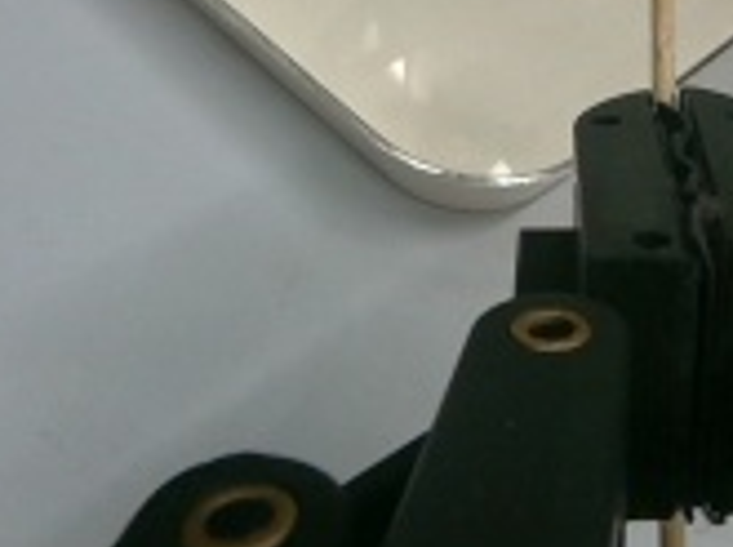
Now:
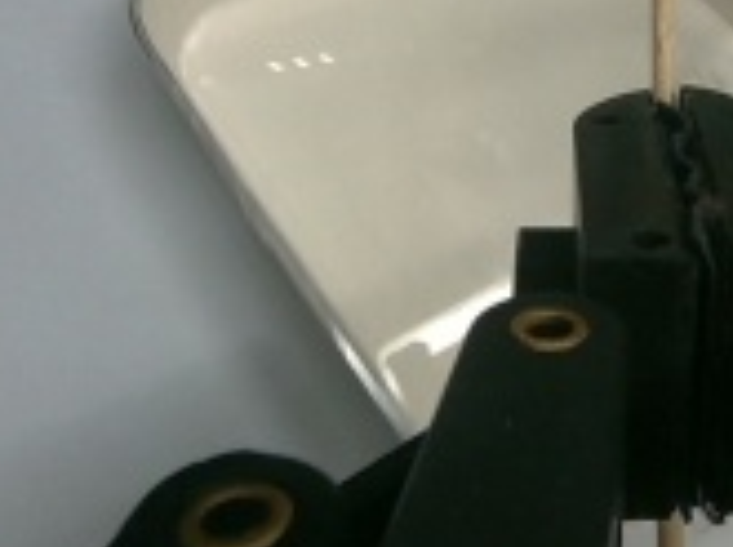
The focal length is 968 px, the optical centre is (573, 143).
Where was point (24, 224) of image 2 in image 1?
[30, 48]
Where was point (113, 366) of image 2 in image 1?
[133, 140]
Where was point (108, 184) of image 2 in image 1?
[93, 14]
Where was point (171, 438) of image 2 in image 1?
[193, 182]
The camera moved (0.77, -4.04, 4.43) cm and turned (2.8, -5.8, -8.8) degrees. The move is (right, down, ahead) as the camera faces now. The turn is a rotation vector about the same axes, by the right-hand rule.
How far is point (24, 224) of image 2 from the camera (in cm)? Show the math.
Match in image 1: (30, 48)
Lens distortion: small
With the camera's turn undone = (30, 48) rotated by (-2.8, 5.8, 8.8) degrees = (170, 29)
Parallax in y = 29 − 224 = -195 px
Pixels from centre = 29 − 143 = -114 px
Depth = (focal length × move down − pixels from centre × move ahead) ÷ parallax = (968 × (-4.04) − (-114) × 4.43) ÷ (-195) = (-3910.72 − (-505.02)) ÷ (-195) = -3405.7 ÷ (-195) = 17.5 cm
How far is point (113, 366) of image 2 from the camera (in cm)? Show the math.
Match in image 1: (133, 140)
Lens distortion: small
With the camera's turn undone = (133, 140) rotated by (-2.8, 5.8, 8.8) degrees = (248, 129)
Parallax in y = 129 − 366 = -237 px
Pixels from centre = 129 − 143 = -14 px
Depth = (focal length × move down − pixels from centre × move ahead) ÷ parallax = (968 × (-4.04) − (-14) × 4.43) ÷ (-237) = (-3910.72 − (-62.02)) ÷ (-237) = -3848.7 ÷ (-237) = 16.2 cm
